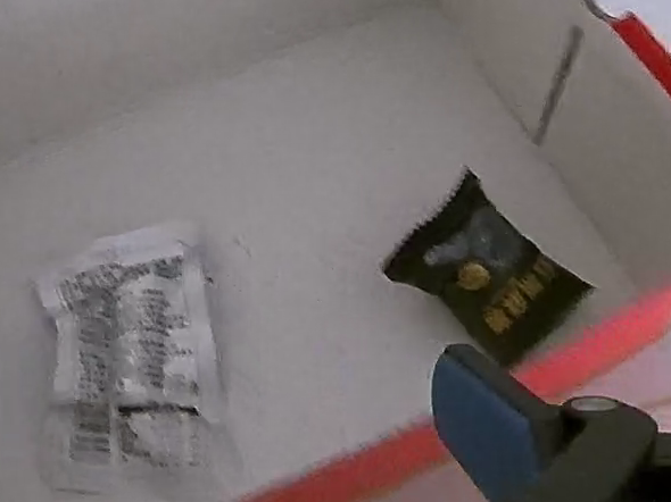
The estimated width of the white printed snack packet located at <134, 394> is 6.1 centimetres.
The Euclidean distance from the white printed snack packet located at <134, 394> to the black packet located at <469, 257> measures 13.2 centimetres.
